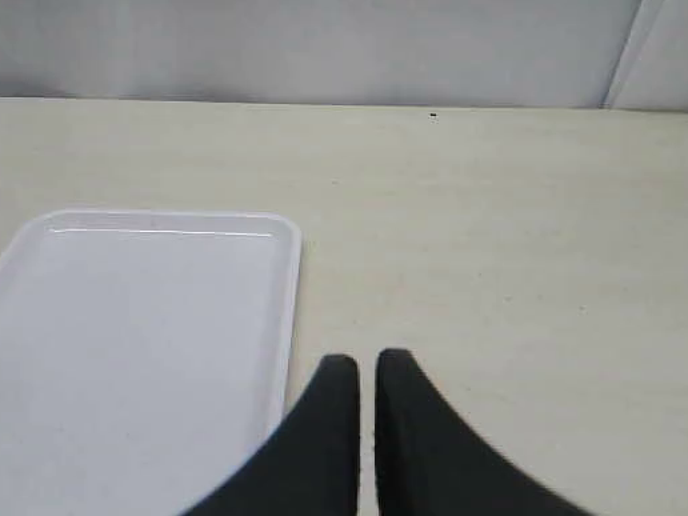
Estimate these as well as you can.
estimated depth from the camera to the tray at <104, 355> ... 38.9cm
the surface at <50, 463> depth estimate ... 32.9cm
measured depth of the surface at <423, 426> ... 8.7cm
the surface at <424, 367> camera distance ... 38.5cm
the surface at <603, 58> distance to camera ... 65.3cm
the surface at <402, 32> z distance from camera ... 64.3cm
